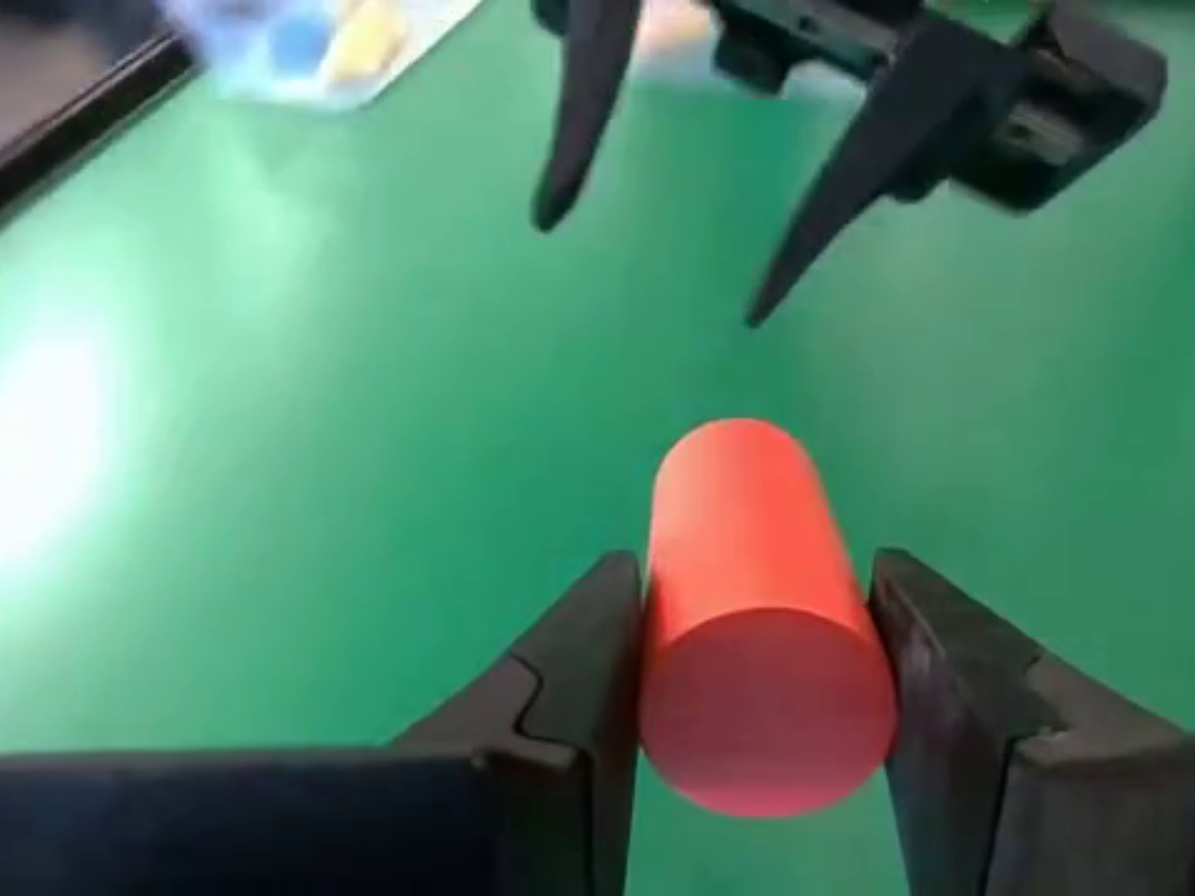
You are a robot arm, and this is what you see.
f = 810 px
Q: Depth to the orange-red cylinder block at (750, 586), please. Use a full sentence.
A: Seen from the camera, the orange-red cylinder block at (750, 586) lies at a depth of 8.9 cm.
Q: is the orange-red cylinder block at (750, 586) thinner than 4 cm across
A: yes
